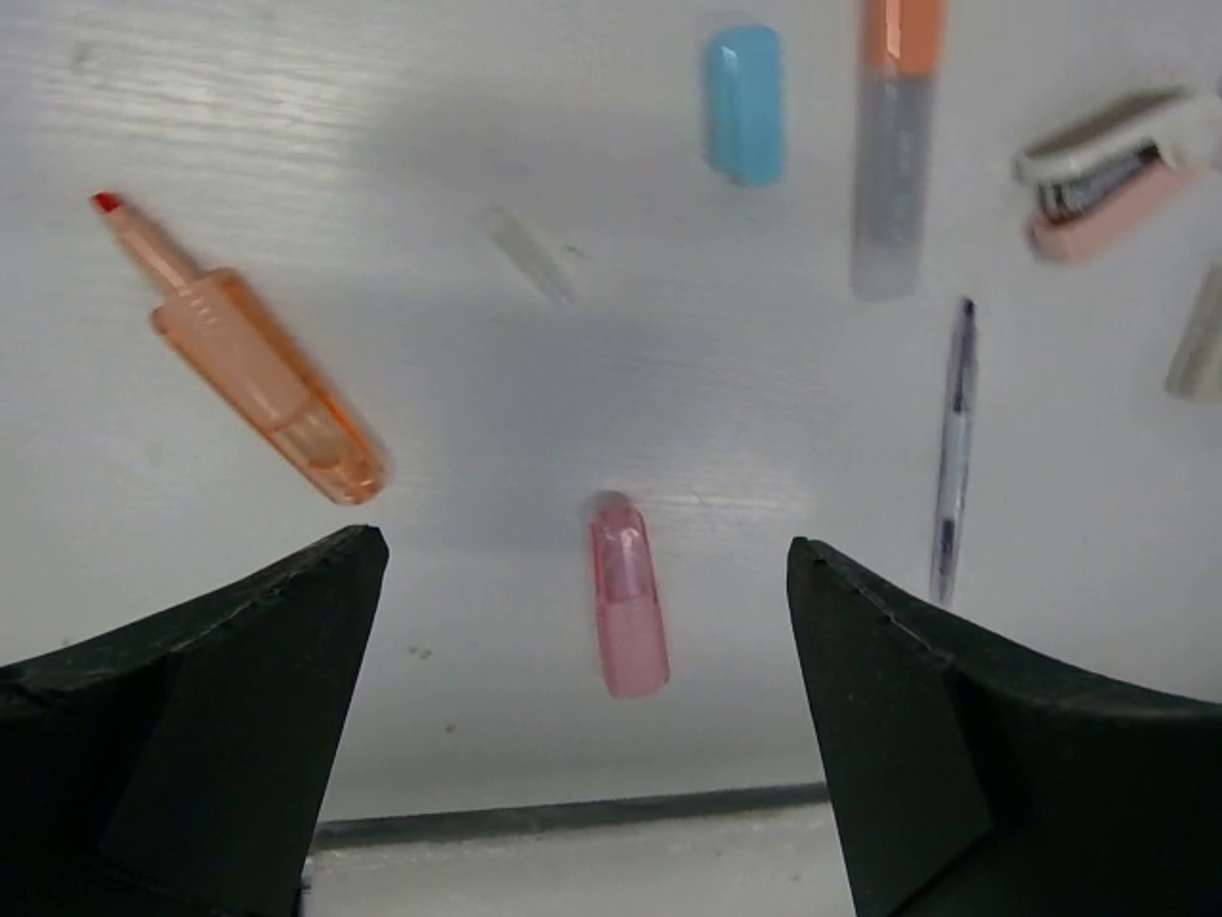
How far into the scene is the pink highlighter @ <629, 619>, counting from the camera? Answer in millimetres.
About 294 mm
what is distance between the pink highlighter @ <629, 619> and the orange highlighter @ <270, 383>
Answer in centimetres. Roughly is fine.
About 15 cm
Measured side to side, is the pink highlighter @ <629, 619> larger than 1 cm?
Yes
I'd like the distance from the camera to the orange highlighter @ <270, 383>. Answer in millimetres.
About 227 mm
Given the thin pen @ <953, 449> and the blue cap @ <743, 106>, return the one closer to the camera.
The blue cap
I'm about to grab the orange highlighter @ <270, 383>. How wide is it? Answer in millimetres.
About 28 mm
